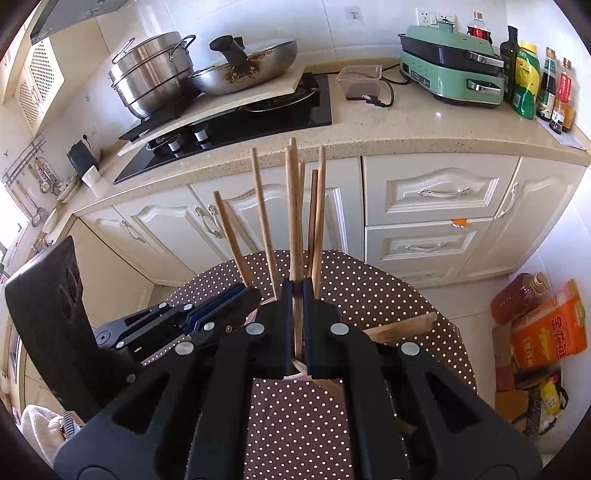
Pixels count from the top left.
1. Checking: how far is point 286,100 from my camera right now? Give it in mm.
523 millimetres
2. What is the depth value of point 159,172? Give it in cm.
50.2 centimetres
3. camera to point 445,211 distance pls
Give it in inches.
18.3 inches
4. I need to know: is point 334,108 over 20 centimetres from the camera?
yes
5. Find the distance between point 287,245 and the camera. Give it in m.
0.648 metres
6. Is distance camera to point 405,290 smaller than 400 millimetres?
yes
